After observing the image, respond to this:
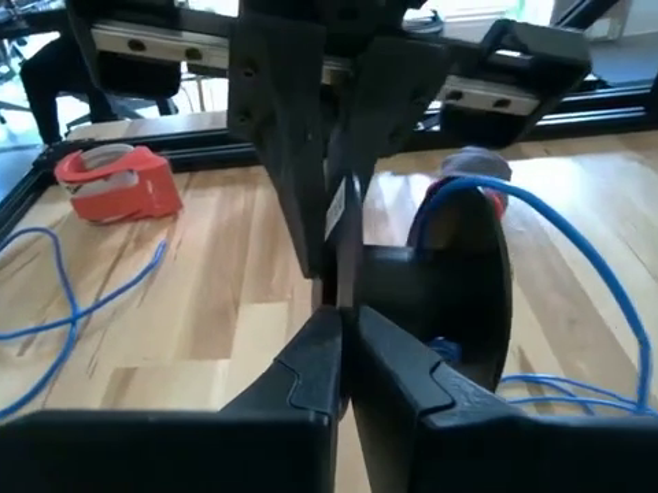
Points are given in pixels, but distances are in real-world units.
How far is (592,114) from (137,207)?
0.52m

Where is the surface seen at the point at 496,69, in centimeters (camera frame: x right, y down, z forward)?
(6.7, -7.2, 18.5)

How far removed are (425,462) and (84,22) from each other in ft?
0.55

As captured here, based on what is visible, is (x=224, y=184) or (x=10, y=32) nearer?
(x=224, y=184)

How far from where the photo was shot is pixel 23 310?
0.37m

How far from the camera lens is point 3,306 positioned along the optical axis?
1.231 ft

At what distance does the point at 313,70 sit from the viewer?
0.15 m

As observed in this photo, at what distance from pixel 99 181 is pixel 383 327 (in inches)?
16.84

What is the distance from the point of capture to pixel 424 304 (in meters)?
0.14

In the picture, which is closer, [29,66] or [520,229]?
[520,229]

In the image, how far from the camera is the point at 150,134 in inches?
24.06

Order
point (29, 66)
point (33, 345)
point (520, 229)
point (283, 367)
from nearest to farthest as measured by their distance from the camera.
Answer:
point (283, 367) < point (33, 345) < point (520, 229) < point (29, 66)

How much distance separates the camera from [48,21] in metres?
1.70

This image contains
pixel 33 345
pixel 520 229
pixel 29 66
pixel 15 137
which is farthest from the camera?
pixel 15 137

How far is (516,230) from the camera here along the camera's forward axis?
1.337 feet

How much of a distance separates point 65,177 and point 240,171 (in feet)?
0.63

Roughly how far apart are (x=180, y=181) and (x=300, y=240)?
1.381 ft

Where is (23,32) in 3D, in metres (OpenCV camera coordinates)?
(-1.242, -0.875, 1.693)

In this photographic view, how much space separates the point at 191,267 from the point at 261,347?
0.12m

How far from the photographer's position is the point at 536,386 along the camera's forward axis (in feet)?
0.94

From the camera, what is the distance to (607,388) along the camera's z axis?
11.19 inches

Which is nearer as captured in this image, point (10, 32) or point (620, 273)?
point (620, 273)

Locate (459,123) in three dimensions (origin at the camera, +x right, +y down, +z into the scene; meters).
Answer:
(0.060, -0.057, 0.212)
